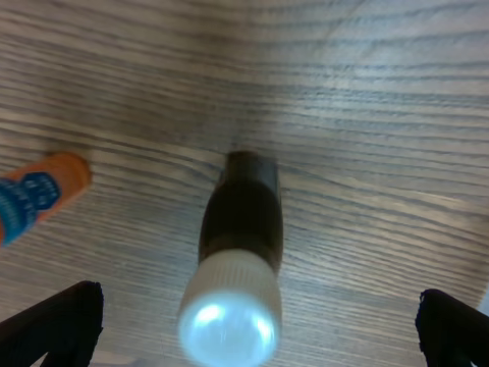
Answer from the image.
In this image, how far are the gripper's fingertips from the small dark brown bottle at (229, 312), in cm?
The gap is 1.2 cm.

